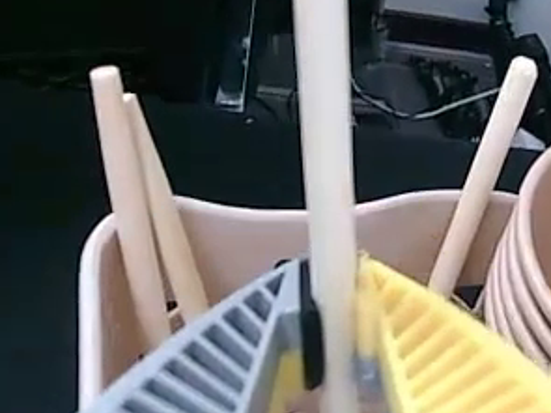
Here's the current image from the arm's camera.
Distance of the surface at (2, 339) from the lens?
Answer:
31.9 cm
Distance of the surface at (361, 311) from the lens?
Answer:
12.3 cm
Distance of the surface at (514, 174) from the lens?
Answer:
43.0 cm
Distance of the surface at (374, 191) from the lens?
Answer:
40.4 cm
